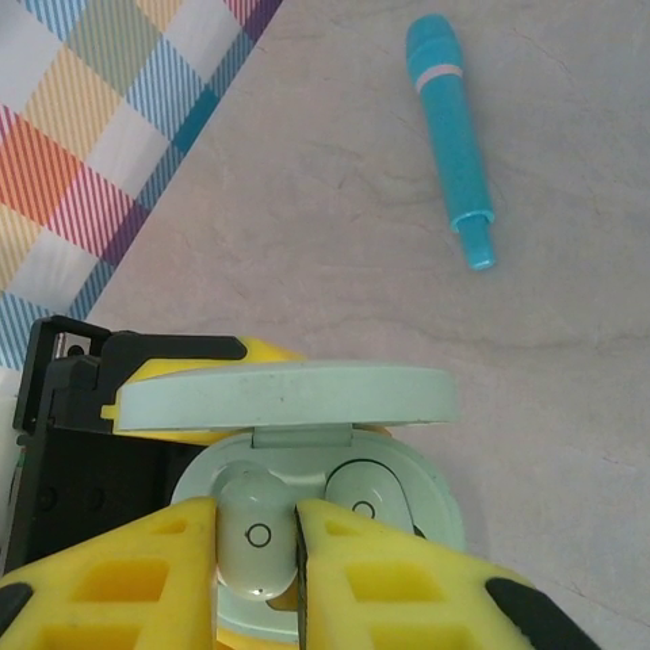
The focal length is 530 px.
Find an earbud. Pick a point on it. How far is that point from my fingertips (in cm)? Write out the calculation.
Where the fingertips would meet: pixel (256, 527), depth ≈ 9.3 cm
Earbud: pixel (256, 545), depth ≈ 8.7 cm
Forward = object depth - fingertip depth = 8.7 - 9.3 = -0.6 cm
Right of the fingertips ≈ 0.0 cm
Down from the fingertips ≈ 0.1 cm
Distance = √(forward² + right² + down²) = √((-0.6)² + 0.0² + 0.1²) = 0.6 cm
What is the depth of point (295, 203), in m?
0.518
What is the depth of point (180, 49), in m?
0.637
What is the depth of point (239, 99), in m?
0.615
